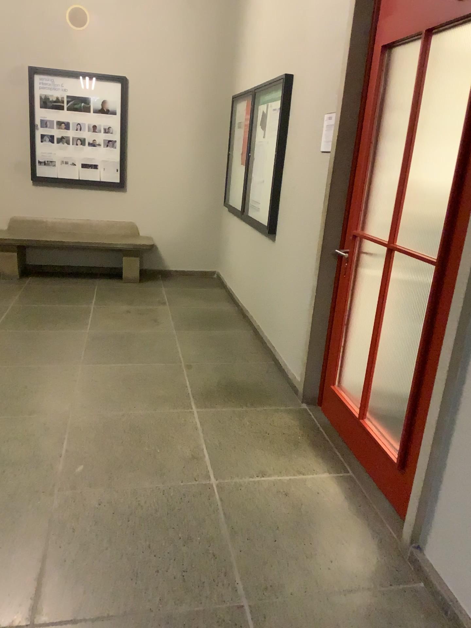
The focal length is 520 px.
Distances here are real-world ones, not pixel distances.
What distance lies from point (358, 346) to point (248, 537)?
1.27 metres

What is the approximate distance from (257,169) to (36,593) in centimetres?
360

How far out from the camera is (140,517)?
2.12 metres

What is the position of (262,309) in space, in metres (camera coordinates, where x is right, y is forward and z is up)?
(0.23, 4.27, -0.02)

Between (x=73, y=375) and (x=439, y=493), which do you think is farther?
(x=73, y=375)

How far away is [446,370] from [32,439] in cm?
198

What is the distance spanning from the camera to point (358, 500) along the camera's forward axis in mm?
2332

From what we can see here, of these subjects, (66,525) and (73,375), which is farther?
(73,375)

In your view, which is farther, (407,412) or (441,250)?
(407,412)

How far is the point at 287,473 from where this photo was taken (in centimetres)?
249

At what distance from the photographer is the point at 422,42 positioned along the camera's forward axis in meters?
2.09

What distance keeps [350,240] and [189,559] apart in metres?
1.72

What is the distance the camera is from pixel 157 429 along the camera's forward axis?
2.79 m

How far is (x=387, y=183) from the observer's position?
101 inches

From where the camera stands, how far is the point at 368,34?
2.63 metres

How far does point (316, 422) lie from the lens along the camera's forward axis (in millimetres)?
3008

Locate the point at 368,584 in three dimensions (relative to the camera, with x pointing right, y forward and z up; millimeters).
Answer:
(485, 1880, -1005)

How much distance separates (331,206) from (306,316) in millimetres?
688

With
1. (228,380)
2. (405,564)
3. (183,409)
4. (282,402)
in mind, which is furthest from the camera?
(228,380)

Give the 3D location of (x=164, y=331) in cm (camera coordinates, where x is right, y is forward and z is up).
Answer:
(-58, 425, -20)

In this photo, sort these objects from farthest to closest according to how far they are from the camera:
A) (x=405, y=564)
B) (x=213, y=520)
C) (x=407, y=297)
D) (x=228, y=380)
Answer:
1. (x=228, y=380)
2. (x=407, y=297)
3. (x=213, y=520)
4. (x=405, y=564)

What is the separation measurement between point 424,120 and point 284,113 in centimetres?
176

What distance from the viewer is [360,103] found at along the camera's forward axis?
2.68 m
